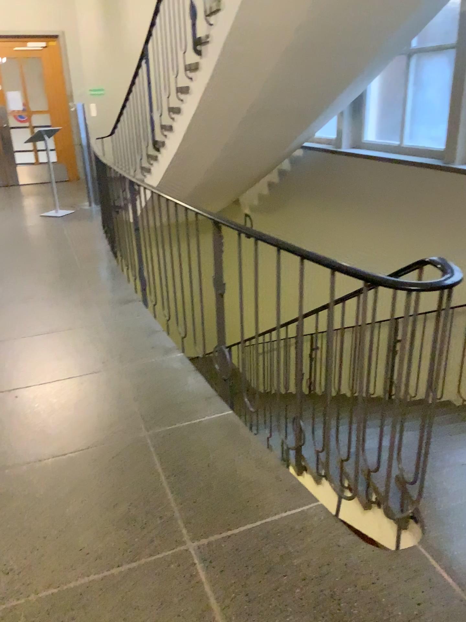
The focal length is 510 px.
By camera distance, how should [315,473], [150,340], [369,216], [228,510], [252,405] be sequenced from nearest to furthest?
[228,510] < [315,473] < [150,340] < [252,405] < [369,216]

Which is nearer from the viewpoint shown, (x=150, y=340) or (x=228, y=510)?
(x=228, y=510)

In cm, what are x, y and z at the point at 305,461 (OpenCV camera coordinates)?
(43, 92, 302)

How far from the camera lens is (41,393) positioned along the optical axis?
2.68 metres

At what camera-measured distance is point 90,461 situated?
215cm

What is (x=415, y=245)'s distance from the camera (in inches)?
177

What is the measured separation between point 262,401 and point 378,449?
1769 mm

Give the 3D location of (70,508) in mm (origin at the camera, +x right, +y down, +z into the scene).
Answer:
(-597, 752, 1902)

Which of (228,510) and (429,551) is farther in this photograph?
(228,510)

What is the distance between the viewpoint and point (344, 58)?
377 centimetres

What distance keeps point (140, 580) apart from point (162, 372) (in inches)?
52.1

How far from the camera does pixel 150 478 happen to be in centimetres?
204

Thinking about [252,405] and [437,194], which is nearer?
[252,405]

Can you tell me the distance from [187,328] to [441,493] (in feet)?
4.97

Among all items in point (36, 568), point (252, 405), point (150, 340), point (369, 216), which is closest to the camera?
point (36, 568)

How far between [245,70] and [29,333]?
2.42 m

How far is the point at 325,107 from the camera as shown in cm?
457

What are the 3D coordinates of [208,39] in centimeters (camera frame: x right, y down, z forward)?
(-16, -188, 365)

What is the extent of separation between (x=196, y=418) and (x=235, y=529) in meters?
0.71

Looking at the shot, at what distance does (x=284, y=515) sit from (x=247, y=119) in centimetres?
352

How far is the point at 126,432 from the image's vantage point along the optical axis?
2330 millimetres

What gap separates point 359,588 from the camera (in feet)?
5.08

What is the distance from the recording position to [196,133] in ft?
15.4
